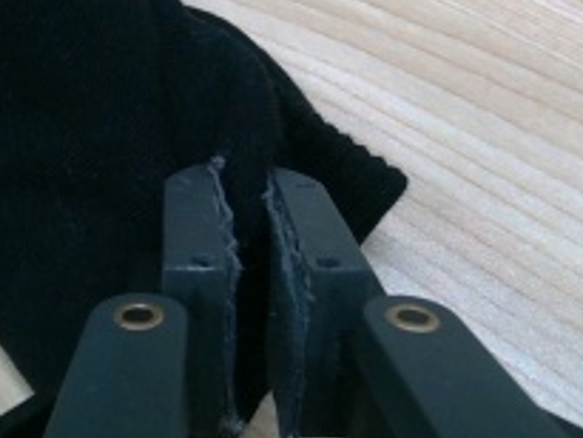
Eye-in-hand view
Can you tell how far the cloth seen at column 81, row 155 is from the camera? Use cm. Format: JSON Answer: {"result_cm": 9.0}
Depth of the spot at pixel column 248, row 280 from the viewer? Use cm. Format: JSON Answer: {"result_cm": 9.1}
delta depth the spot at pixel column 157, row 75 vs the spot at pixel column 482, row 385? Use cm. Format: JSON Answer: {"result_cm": 3.0}
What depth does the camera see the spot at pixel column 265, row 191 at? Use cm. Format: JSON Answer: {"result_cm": 9.2}
